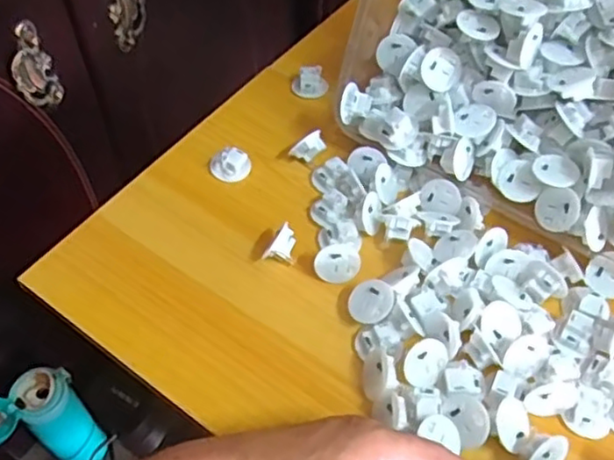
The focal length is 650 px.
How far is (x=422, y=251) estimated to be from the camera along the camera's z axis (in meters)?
0.475

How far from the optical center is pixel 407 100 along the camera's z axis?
0.516m

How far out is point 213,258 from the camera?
49.2 cm

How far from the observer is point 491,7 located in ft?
1.567

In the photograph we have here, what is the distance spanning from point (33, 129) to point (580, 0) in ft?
1.550

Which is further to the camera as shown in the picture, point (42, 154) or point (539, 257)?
point (42, 154)

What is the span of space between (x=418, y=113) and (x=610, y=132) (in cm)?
13.7

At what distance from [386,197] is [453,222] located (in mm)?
56

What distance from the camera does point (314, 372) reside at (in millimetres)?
446

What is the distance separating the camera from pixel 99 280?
46.9cm

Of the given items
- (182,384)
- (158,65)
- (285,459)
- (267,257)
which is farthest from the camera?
(158,65)

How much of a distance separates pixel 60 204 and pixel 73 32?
188 mm

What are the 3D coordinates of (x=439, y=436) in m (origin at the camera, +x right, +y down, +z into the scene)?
(0.082, 0.127, 0.402)

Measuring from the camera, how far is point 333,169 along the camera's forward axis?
1.711ft

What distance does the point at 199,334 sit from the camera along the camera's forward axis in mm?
456

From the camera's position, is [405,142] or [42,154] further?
[42,154]

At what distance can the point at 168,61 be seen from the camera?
2.260 ft

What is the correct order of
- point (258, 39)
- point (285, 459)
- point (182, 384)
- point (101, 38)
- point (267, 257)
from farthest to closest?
1. point (258, 39)
2. point (101, 38)
3. point (267, 257)
4. point (182, 384)
5. point (285, 459)

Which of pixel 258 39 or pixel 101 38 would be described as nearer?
pixel 101 38

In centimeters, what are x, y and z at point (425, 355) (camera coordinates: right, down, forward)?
(7.8, 8.2, 42.6)

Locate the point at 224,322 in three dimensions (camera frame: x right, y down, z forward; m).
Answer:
(-0.058, 0.066, 0.465)

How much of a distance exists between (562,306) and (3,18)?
0.481 metres

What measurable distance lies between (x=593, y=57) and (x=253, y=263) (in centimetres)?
28.6
